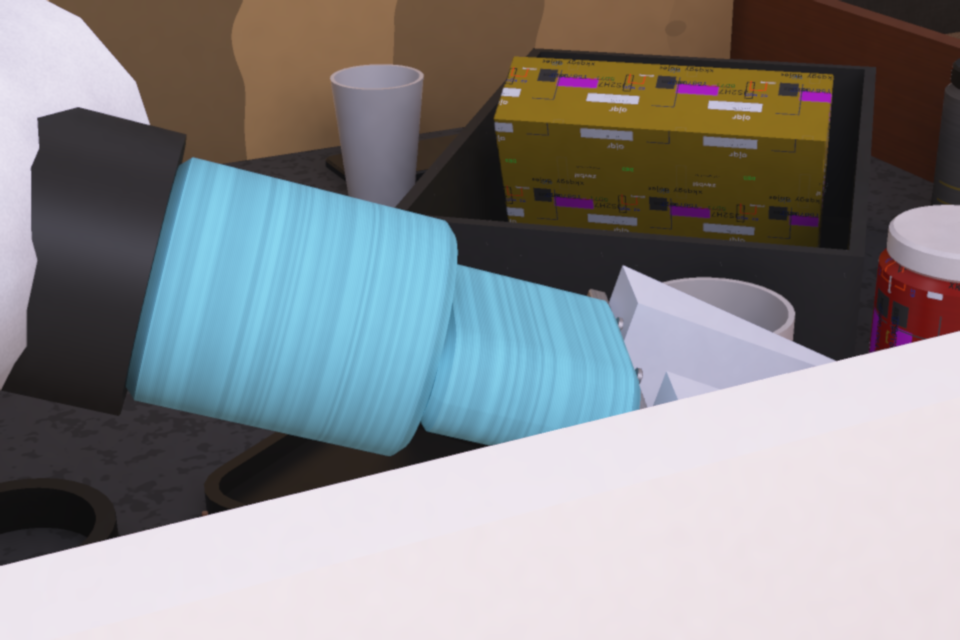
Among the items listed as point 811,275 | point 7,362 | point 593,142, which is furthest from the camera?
point 593,142

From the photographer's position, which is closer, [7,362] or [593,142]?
[7,362]

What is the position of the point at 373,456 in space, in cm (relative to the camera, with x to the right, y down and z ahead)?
(-5.9, 7.5, 83.3)

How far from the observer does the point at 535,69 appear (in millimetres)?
958

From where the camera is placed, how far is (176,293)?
0.390 m

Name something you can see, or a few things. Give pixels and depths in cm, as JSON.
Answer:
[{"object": "box", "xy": [665, 149], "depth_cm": 92.0}]

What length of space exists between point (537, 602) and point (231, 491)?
592 mm

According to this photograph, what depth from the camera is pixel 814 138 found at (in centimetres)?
88.9

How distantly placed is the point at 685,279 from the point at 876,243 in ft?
1.275

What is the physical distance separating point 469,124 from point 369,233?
598 millimetres

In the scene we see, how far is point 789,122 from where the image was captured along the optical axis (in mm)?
900

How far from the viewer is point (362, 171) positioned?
116.5 centimetres

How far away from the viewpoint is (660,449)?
0.237m

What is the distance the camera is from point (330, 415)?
0.409 metres

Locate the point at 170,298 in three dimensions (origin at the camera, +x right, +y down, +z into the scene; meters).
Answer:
(-0.080, -0.006, 0.390)

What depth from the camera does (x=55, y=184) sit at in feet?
1.252

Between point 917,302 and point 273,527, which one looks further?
point 917,302

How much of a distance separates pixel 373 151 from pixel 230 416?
754 mm
